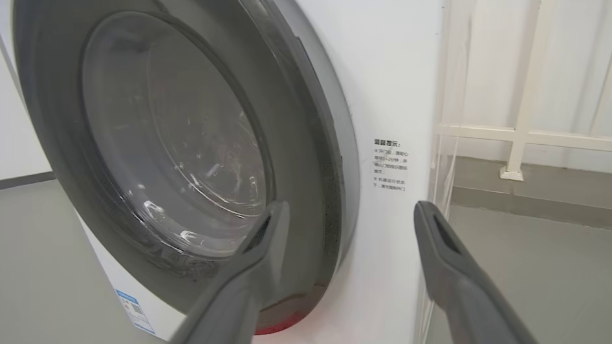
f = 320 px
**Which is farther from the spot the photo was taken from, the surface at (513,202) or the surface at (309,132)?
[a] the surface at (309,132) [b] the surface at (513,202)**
[b] the surface at (513,202)

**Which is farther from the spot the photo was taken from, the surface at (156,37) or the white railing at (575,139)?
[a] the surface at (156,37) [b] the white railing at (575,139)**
[b] the white railing at (575,139)

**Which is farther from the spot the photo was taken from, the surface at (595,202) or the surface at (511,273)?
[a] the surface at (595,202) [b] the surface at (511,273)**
[a] the surface at (595,202)

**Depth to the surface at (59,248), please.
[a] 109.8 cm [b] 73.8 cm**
[a] 109.8 cm

